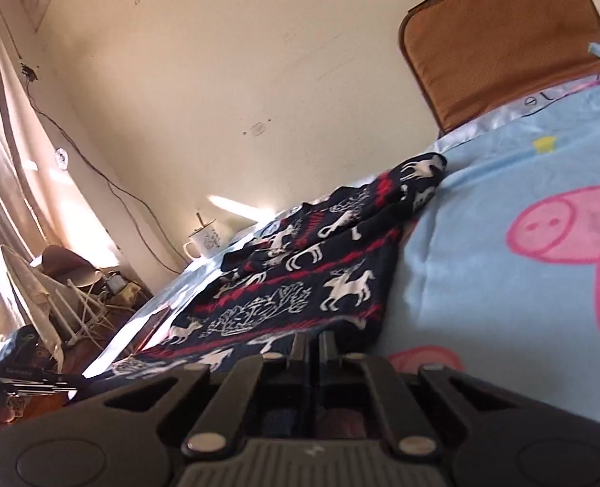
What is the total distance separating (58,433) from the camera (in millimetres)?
50

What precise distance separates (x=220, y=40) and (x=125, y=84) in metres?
0.356

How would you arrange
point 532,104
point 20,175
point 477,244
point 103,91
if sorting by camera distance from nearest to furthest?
1. point 477,244
2. point 532,104
3. point 103,91
4. point 20,175

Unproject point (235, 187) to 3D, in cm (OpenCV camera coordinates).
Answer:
(-16.3, -14.3, 89.0)

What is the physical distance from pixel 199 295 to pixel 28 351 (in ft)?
2.392

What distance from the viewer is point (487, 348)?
180mm

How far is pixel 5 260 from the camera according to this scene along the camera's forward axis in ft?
2.582

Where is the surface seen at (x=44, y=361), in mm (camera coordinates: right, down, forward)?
(-741, 329, 792)

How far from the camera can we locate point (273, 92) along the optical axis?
28.06 inches

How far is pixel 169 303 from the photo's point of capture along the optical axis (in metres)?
0.750

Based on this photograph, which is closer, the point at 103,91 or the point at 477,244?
the point at 477,244

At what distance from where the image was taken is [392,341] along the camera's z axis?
23.9 centimetres

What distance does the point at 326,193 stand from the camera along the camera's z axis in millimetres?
794

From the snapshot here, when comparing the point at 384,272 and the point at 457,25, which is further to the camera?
the point at 457,25

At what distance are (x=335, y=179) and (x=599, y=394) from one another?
0.691 m

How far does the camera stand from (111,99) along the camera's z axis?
89.8cm

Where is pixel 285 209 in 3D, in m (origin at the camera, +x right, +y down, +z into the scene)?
(-0.034, -0.083, 0.863)

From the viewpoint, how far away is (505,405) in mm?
64

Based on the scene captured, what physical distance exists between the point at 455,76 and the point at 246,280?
18.98 inches

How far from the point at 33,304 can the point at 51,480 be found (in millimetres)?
1049

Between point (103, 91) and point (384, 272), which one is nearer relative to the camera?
point (384, 272)

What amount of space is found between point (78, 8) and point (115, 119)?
1.364 ft

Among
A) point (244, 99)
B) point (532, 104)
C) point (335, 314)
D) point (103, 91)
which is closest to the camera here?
point (335, 314)
